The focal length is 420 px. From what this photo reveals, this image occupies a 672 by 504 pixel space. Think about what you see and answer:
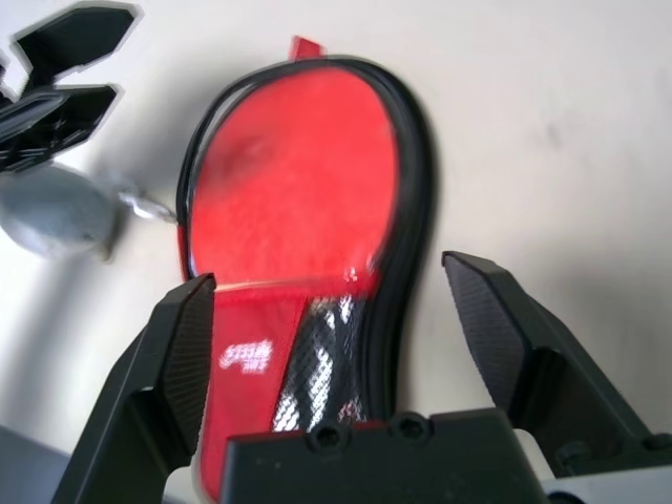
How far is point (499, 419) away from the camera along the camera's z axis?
0.214 feet

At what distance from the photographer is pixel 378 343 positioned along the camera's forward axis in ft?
0.72

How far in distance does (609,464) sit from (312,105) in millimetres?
249

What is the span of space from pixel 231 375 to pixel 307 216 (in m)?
0.10

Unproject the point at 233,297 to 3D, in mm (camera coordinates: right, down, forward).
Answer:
(-59, 28, 255)

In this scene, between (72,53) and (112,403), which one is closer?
(112,403)

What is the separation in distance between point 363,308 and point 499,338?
0.13 m

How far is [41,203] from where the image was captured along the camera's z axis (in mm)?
308

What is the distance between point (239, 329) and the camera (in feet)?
0.82

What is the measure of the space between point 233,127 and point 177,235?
0.295 ft

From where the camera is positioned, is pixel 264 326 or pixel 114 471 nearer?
pixel 114 471

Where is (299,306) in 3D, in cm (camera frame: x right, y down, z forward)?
(-1.7, 3.1, 23.3)

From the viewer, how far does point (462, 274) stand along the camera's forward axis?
0.12m

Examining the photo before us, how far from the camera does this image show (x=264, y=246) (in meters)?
0.26

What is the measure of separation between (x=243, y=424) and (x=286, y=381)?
0.04 m

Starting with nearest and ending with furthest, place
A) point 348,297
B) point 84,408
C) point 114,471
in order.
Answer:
point 114,471
point 348,297
point 84,408

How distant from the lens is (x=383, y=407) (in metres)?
0.21

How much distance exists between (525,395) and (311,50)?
0.911ft

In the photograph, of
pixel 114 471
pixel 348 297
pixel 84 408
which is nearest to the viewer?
pixel 114 471

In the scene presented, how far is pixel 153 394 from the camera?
0.08 metres

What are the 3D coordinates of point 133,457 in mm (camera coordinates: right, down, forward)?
(-36, 38, 75)

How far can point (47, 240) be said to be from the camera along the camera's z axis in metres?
0.32

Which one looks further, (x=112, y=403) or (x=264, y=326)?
(x=264, y=326)
